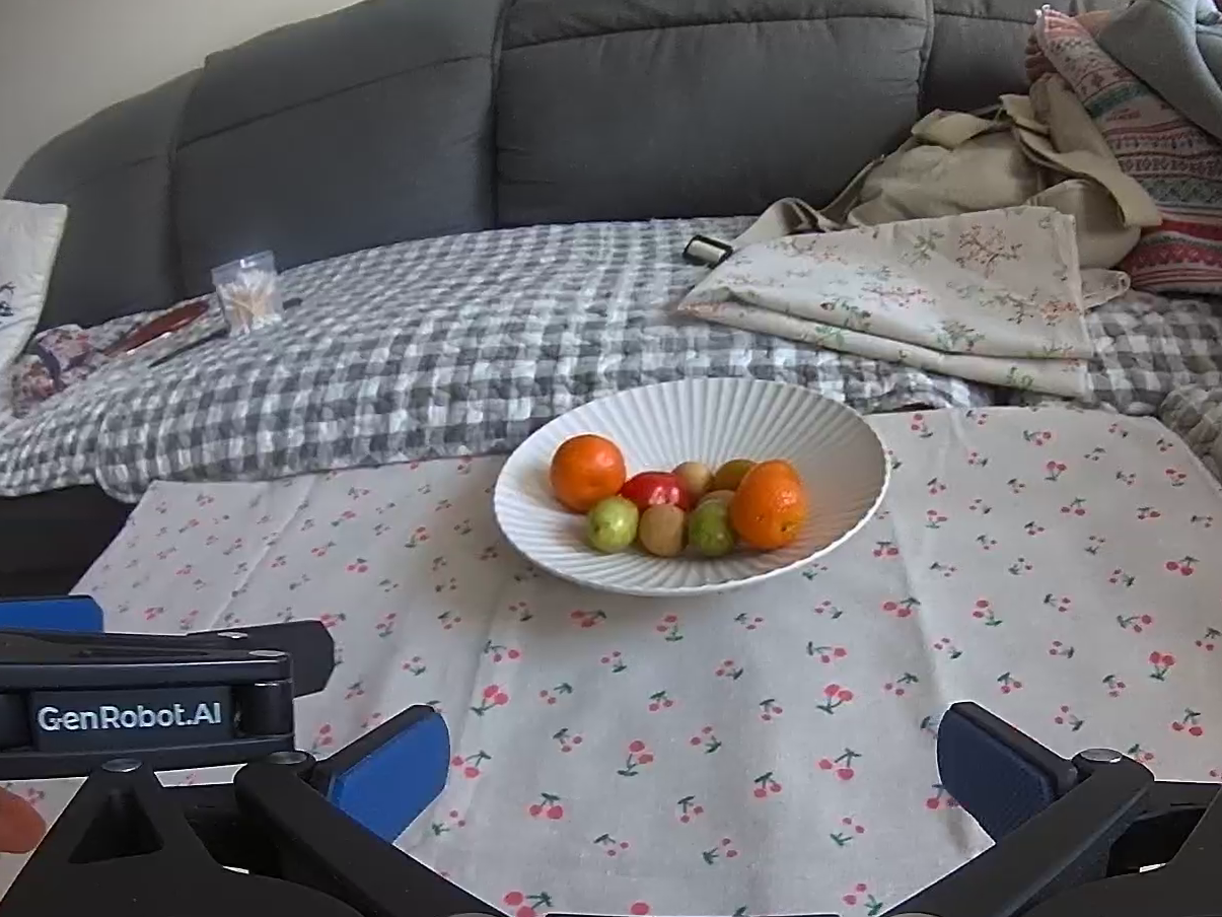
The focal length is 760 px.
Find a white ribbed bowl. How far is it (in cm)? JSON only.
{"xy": [713, 420], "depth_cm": 48.5}
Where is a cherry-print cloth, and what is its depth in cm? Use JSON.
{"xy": [735, 755], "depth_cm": 30.0}
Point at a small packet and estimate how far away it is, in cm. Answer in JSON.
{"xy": [245, 287], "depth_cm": 66.7}
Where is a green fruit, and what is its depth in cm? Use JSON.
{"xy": [612, 520], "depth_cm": 37.9}
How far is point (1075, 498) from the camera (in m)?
0.404
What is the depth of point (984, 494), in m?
0.429
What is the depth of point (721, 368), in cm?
52.0
